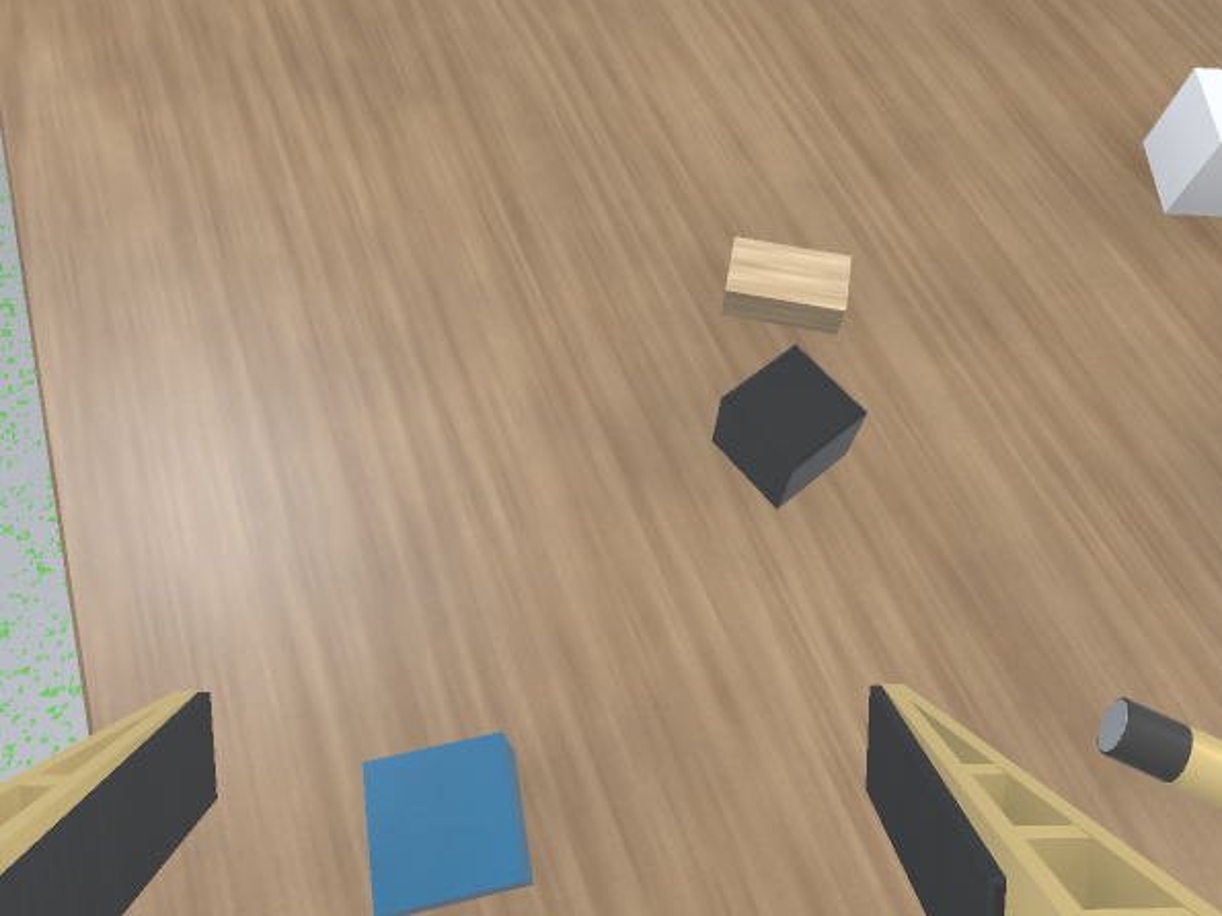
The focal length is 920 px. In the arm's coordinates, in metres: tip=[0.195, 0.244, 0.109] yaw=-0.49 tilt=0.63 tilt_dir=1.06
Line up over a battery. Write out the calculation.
Battery: pixel (1210, 769)
Where the gripper would land if it went straight down: (573, 819)
Error right in the image ≈ 0.143 m
Error up in the image ≈ 0.008 m
Image right, in the arm's axes = (cos(yaw), sin(yaw)) = (cos(-0.49), sin(-0.49)) = (0.882, -0.471)
Image up, in the arm's axes = (-sin(yaw), cos(yaw)) = (0.471, 0.882)
Move = error right × image right + error up × image up = 0.143 × (0.882, -0.471) + 0.008 × (0.471, 0.882) = (0.130, -0.060) m
Target = tip + move = (0.195, 0.244) + (0.130, -0.060) = (0.325, 0.184) m
Distance to move = √(0.130² + (-0.060)²) = 0.143 m
Lined up already (within 0.02 m)? 0.143 ≥ 0.02, so no
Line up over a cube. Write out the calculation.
Cube: pixel (444, 826)
Where the gripper would land if it went straight down: (573, 819)
Error right in the image ≈ -0.024 m
Error up in the image ≈ -0.002 m
Image right, in the arm's axes = (cos(yaw), sin(yaw)) = (cos(-0.49), sin(-0.49)) = (0.882, -0.471)
Image up, in the arm's axes = (-sin(yaw), cos(yaw)) = (0.471, 0.882)
Move = error right × image right + error up × image up = -0.024 × (0.882, -0.471) + (-0.002) × (0.471, 0.882) = (-0.022, 0.010) m
Target = tip + move = (0.195, 0.244) + (-0.022, 0.010) = (0.173, 0.254) m
Distance to move = √((-0.022)² + 0.010²) = 0.024 m
Lined up already (within 0.02 m)? 0.024 ≥ 0.02, so no
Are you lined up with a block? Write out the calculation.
Block: pixel (787, 426)
Where the gripper would land if it went straight down: (573, 819)
Error right in the image ≈ 0.052 m
Error up in the image ≈ 0.088 m
Image right, in the arm's axes = (cos(yaw), sin(yaw)) = (cos(-0.49), sin(-0.49)) = (0.882, -0.471)
Image up, in the arm's axes = (-sin(yaw), cos(yaw)) = (0.471, 0.882)
Move = error right × image right + error up × image up = 0.052 × (0.882, -0.471) + 0.088 × (0.471, 0.882) = (0.087, 0.053) m
Target = tip + move = (0.195, 0.244) + (0.087, 0.053) = (0.282, 0.297) m
Distance to move = √(0.087² + 0.053²) = 0.102 m
Lined up (within 0.02 m)? 0.102 ≥ 0.02, so no
